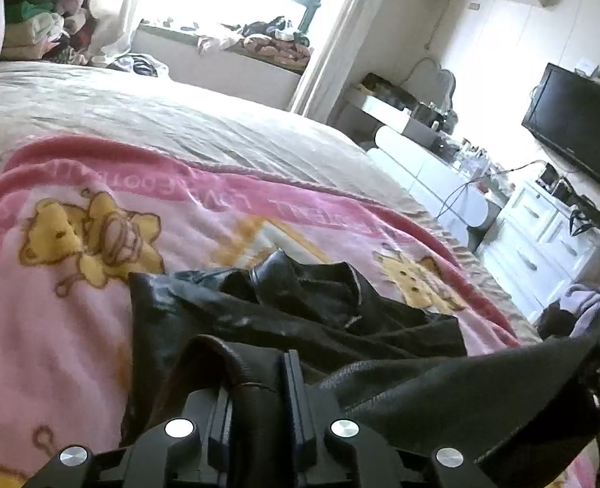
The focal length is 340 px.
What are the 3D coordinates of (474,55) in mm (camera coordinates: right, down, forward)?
(1357, -1454, 2083)

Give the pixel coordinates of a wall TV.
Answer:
(589, 127)

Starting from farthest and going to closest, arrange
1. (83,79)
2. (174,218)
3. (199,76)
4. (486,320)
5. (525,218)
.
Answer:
(199,76) > (525,218) > (83,79) > (486,320) > (174,218)

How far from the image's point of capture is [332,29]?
7.614ft

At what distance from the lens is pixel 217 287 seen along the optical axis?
0.357 meters

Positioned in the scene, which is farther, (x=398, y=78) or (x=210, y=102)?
(x=398, y=78)

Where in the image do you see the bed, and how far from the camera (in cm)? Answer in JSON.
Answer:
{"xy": [177, 116], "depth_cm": 94.6}

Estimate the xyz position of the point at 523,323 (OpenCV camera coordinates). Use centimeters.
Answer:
(59.1, 18.6, 74.0)

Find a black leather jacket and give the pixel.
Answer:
(288, 311)

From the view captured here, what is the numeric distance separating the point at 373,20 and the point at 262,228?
8.908 ft

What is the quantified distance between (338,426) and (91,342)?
0.893ft

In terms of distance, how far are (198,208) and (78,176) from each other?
0.678 ft

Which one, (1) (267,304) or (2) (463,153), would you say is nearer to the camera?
(1) (267,304)

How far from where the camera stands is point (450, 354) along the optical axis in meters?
0.420

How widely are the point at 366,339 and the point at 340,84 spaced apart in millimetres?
2696

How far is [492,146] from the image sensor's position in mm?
1905

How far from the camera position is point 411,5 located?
236.3cm

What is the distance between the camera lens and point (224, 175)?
2.215ft

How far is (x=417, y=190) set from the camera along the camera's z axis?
1991 millimetres

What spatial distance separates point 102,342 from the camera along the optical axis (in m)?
0.265
